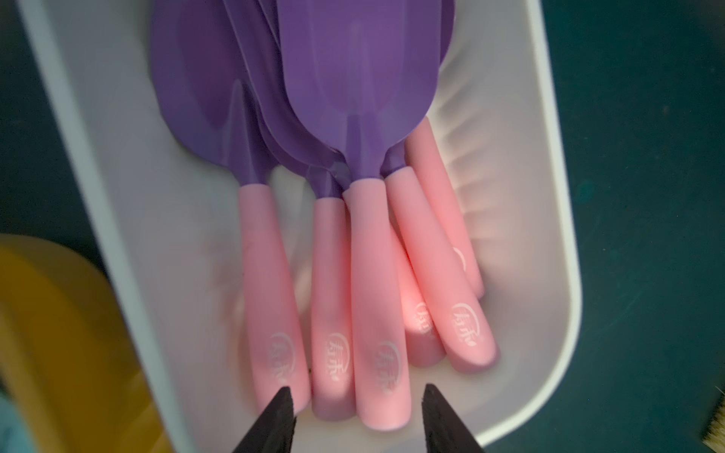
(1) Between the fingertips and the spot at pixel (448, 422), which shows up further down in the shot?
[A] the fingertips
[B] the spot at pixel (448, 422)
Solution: [B] the spot at pixel (448, 422)
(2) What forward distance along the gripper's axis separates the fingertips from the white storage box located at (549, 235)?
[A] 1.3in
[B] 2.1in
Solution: [A] 1.3in
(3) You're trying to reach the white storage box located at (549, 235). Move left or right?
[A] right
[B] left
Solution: [A] right
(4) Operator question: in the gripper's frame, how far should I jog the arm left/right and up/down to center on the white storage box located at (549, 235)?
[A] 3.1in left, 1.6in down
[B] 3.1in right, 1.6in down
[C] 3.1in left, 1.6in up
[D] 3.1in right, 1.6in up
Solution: [D] 3.1in right, 1.6in up
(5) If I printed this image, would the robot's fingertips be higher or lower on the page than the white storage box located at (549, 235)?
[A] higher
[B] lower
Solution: [B] lower
